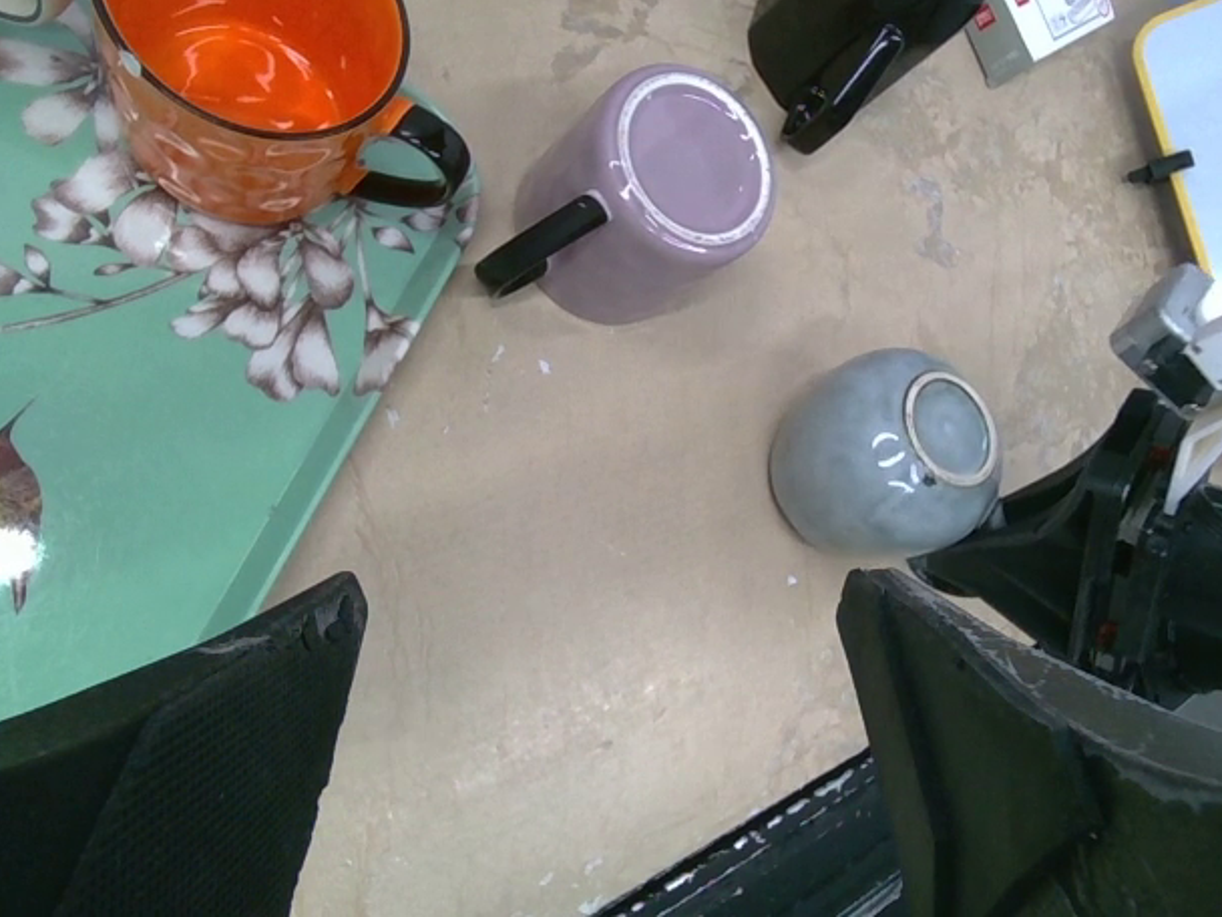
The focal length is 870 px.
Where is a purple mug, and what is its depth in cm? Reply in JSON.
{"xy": [644, 194], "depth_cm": 32.1}
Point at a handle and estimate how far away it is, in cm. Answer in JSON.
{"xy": [513, 264], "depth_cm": 33.4}
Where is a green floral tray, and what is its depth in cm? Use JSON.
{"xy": [99, 362], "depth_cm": 29.8}
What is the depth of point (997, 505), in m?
0.398
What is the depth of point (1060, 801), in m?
0.078
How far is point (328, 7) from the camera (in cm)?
30.4
